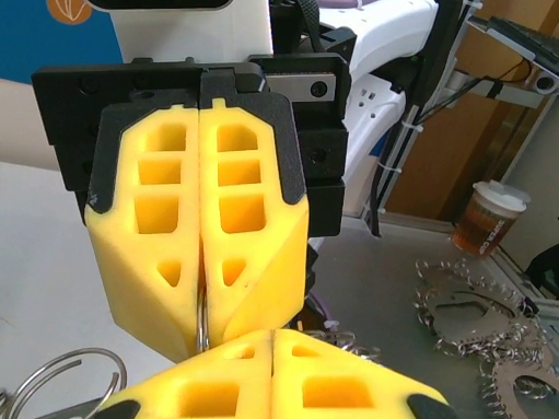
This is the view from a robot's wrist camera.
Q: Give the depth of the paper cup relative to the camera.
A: Approx. 0.770 m.
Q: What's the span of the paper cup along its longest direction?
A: Approx. 0.135 m.
